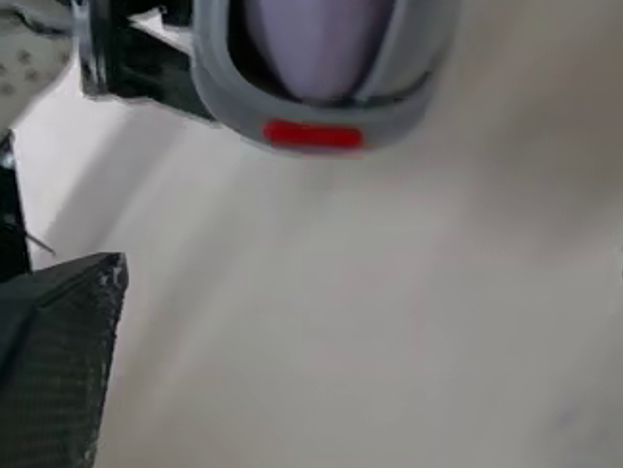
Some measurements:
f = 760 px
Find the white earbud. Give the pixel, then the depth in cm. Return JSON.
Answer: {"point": null, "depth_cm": null}
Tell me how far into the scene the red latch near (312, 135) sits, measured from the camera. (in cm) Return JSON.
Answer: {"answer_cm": 12.1}
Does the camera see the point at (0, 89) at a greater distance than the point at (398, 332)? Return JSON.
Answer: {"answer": true}
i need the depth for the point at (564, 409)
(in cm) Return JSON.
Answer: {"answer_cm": 14.3}
